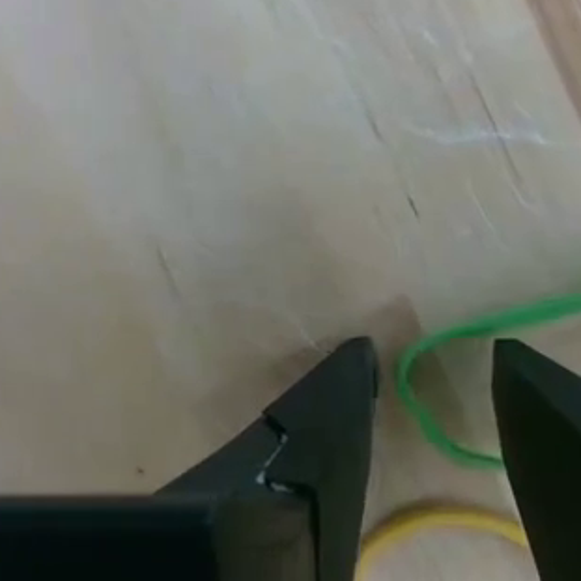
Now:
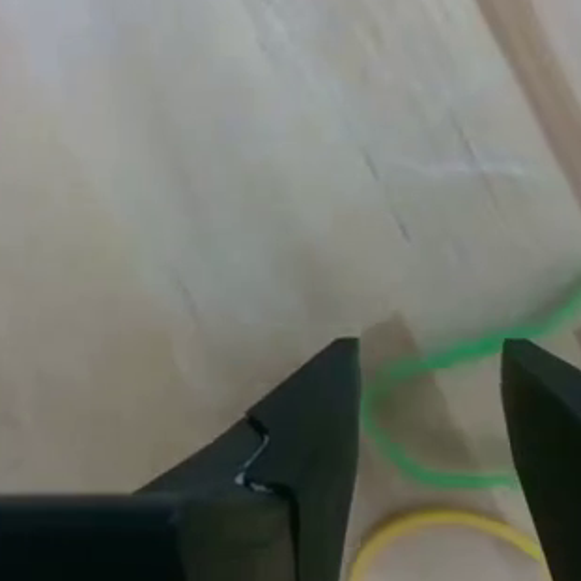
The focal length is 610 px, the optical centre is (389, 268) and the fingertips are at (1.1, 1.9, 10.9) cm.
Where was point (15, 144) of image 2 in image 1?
out of view
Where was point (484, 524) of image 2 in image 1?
[493, 524]
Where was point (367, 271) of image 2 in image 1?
[370, 248]
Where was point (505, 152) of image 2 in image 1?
[527, 117]
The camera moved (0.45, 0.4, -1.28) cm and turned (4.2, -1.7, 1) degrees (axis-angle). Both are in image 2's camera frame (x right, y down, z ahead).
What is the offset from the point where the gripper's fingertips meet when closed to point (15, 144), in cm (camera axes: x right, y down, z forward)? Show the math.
In image 1: out of view, so can't triangulate
Depth by eye ~ 11.9 cm
Right of the camera = (x - centre x) * depth / focal length = (15 - 389) * 11.9 / 610 = -7.3 cm
Down from the camera = (y - centre y) * depth / focal length = (144 - 268) * 11.9 / 610 = -2.4 cm
From the fingertips = (right, down, depth) - fingertips = (-7.3, -2.4, 11.9) - (1.1, 1.9, 10.9) = (-8.4, -4.3, 1.0) cm
Would the fingertips close on that exact spot? no
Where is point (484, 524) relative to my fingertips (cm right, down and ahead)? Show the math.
In image 1: (493, 524)
Lens distortion: small
Without the rotation = (493, 524) rotated by (-4.2, 1.7, -1) degrees = (521, 578)
Shift in y = 578 - 524 = 54 px
Pixels from centre = 578 - 268 = 310 px
Depth = (focal length * move down - pixels from centre * move ahead) / shift = (610 * 0.4 - 310 * (-1.28)) / 54 = (244 - (-396.8)) / 54 = 640.8 / 54 = 11.9 cm
Right of the camera = (x - centre x) * depth / focal length = (484 - 389) * 11.9 / 610 = 1.9 cm
Down from the camera = (y - centre y) * depth / focal length = (524 - 268) * 11.9 / 610 = 5.0 cm
From the fingertips = (right, down, depth) - fingertips = (1.9, 5.0, 11.9) - (1.1, 1.9, 10.9) = (0.8, 3.1, 1.0) cm
Would the fingertips close on that exact spot? no
